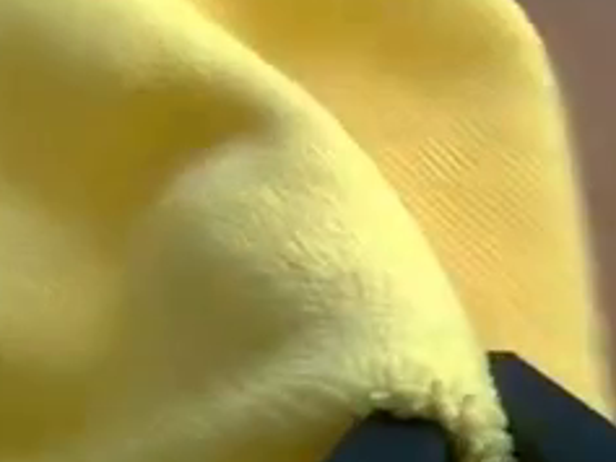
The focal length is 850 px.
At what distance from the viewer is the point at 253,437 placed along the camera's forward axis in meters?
0.10

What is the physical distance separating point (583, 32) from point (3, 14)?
13.0cm

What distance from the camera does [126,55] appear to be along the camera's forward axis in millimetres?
141

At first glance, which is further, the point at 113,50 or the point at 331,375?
the point at 113,50

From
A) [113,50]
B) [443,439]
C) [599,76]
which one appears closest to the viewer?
[443,439]

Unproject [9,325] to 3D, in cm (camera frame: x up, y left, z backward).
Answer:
(-1.6, 4.9, -14.6)

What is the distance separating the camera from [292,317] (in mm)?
105

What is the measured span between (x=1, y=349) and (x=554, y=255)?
0.10 m

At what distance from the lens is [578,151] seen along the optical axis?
199 mm

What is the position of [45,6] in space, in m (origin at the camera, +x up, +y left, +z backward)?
(0.037, 0.043, -0.146)

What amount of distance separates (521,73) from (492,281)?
0.04 metres

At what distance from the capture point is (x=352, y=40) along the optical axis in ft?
0.50

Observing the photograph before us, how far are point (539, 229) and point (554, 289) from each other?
0.01m

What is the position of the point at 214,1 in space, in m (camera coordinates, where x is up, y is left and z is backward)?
(0.042, 0.017, -0.157)

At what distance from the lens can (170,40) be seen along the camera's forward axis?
140mm

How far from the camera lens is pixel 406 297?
10.1cm

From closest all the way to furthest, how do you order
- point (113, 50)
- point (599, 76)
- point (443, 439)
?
point (443, 439) → point (113, 50) → point (599, 76)

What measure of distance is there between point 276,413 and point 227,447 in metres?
0.01

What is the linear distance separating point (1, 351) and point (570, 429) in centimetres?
10.1

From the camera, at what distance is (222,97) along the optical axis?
136 millimetres

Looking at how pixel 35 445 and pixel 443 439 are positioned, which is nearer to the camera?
pixel 443 439

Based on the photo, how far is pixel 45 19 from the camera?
14.6 centimetres
